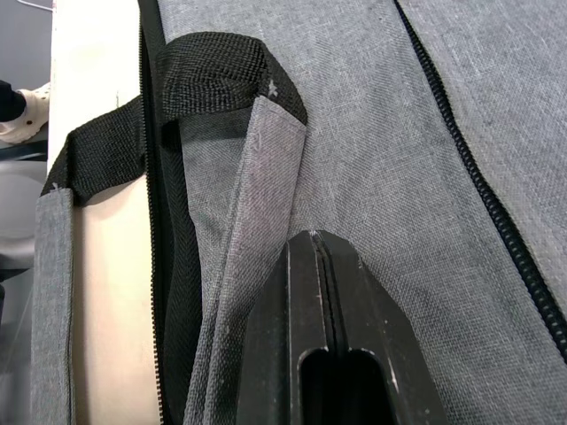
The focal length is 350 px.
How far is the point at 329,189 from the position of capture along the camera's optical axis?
103 millimetres

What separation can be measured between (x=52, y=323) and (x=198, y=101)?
0.090 meters

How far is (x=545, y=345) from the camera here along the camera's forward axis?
0.073 meters

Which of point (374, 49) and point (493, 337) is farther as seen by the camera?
point (374, 49)

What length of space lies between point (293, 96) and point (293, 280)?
61mm

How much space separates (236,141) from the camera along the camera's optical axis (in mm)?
115

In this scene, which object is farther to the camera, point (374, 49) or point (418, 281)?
point (374, 49)

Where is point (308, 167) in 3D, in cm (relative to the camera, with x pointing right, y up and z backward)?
(0.8, 1.3, -10.7)

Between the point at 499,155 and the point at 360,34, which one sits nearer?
the point at 499,155

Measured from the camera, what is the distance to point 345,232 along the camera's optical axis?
0.097m

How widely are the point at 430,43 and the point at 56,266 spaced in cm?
14.8

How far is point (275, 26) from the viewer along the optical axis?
0.411 ft

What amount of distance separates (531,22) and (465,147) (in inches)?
1.77

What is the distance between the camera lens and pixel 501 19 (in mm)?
103

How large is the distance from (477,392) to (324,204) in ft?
0.190

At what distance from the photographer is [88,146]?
0.468ft

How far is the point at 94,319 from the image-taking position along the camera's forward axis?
12.3cm

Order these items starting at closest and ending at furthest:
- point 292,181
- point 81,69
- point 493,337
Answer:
point 493,337
point 292,181
point 81,69

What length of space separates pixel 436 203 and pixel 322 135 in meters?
0.039

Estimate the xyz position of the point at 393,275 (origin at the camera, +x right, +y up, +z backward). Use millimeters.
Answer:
(28, -17, -89)

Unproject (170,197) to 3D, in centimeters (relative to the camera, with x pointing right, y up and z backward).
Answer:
(-3.7, 0.4, -11.7)

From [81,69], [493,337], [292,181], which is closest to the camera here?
[493,337]

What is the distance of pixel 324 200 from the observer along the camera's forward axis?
0.336 feet
